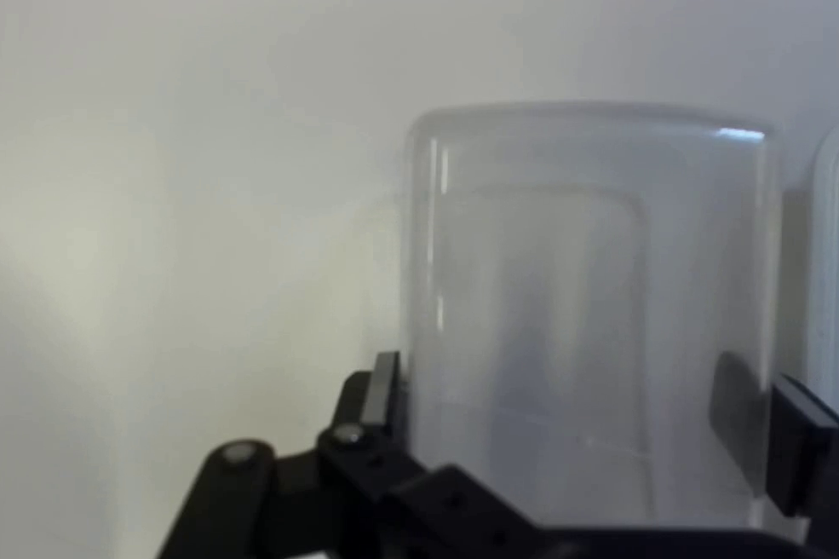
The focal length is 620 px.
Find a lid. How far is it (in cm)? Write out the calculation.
Pixel: (594, 227)
Opposite edges: (408, 308), (772, 317)
Span in the image = sqrt((772 - 408)^2 + (317 - 308)^2) = 364 px
Actual span: about 11.8 cm
Distance = focal length * actual span / span in the image = 620 * 11.8 / 364 = 20.1 cm
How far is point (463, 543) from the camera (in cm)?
8.5
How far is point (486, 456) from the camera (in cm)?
20.8
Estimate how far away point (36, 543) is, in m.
0.227
